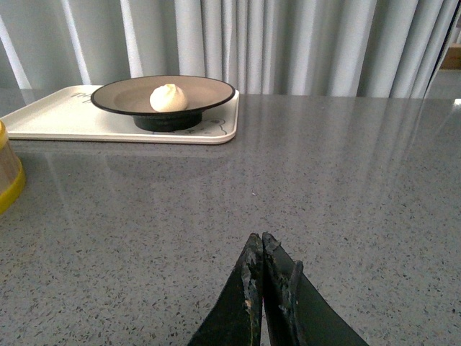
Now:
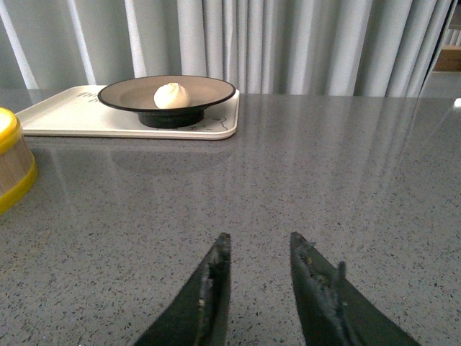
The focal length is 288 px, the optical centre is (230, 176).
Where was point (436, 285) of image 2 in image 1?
[455, 311]
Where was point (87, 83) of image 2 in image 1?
[82, 83]
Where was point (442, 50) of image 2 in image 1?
[450, 48]
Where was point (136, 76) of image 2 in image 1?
[132, 76]
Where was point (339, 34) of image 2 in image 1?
[342, 33]
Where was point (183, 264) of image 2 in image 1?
[178, 287]
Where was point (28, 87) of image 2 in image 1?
[21, 87]
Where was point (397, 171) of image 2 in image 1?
[406, 179]
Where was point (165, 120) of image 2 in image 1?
[161, 124]
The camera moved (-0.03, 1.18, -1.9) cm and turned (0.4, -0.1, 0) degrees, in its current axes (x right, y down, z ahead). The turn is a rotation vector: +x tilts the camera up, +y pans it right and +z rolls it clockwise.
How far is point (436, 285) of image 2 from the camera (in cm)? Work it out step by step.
Match in image 1: (455, 311)
Lens distortion: small
Without the rotation = (455, 311) rotated by (-0.4, 0.1, 0) degrees = (457, 314)
Shift in y = 314 - 285 = 29 px
Pixels from centre = 314 - 176 = 138 px
Depth = (focal length * move down - pixels from centre * move ahead) / shift = (288 * 1.18 - 138 * (-1.9)) / 29 = (339.84 - (-262.2)) / 29 = 602.04 / 29 = 20.8 cm
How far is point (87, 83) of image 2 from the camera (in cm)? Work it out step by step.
Match in image 1: (82, 83)
Lens distortion: small
Without the rotation = (82, 83) rotated by (-0.4, 0.1, 0) degrees = (83, 85)
Shift in x = 83 - 87 = -4 px, too small to triangulate
Depth: about 70.4 cm
